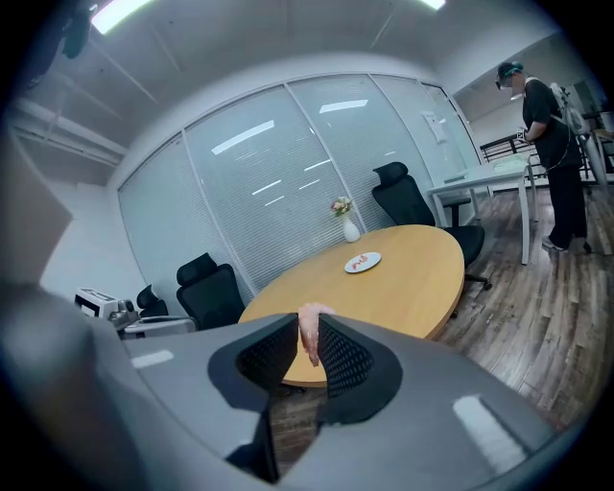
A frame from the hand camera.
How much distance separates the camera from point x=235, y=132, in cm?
102.8cm
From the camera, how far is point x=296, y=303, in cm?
51.9cm
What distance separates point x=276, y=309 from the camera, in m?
0.543m
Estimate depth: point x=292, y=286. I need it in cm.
70.6cm
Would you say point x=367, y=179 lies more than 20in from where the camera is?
Yes
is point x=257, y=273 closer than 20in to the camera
No
